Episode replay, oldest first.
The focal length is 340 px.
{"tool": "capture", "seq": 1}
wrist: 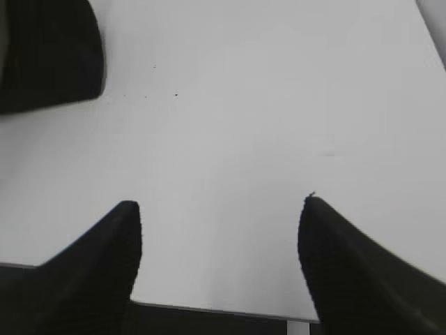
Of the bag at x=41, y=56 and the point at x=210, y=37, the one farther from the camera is the point at x=210, y=37.
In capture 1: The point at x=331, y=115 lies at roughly 44.4cm from the camera.
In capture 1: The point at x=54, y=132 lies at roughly 44.0cm from the camera.
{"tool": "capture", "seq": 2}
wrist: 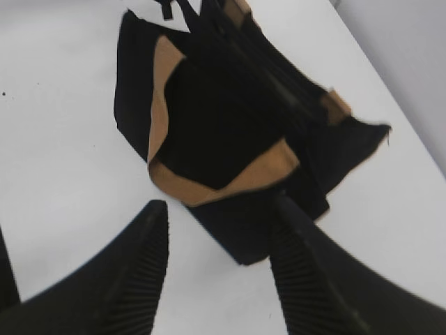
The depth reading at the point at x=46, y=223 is 39.0cm.
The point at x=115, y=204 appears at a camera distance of 41.0cm.
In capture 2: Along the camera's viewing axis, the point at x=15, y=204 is 39.1cm out.
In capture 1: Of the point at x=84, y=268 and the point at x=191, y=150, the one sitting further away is the point at x=191, y=150.
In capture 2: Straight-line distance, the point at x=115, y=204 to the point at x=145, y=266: 34.1cm.
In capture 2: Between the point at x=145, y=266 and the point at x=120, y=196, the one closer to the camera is the point at x=145, y=266.
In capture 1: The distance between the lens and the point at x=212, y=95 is 47.0cm.
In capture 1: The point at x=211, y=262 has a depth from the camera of 34.5cm.
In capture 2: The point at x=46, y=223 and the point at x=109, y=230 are 6.8cm apart.
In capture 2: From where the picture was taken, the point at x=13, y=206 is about 39.0cm away.
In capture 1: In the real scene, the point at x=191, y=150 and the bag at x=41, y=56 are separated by 20.8cm, point to point.
